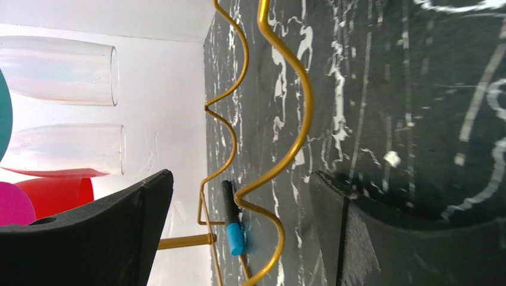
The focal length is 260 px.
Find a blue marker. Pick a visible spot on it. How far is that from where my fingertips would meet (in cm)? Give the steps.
Where the fingertips would meet: pixel (239, 176), depth ≈ 14.9 cm
Blue marker: pixel (233, 223), depth ≈ 33.1 cm
Ahead = object depth − fingertip depth = 33.1 − 14.9 = 18.2 cm
Right of the fingertips ≈ -1.8 cm
Down from the fingertips ≈ 8.3 cm
Straight-line distance = √(ahead² + right² + down²) = √(18.2² + (-1.8)² + 8.3²) = 20.1 cm
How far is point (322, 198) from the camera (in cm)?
12.4
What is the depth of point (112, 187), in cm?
54.7
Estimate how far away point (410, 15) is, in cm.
9.9
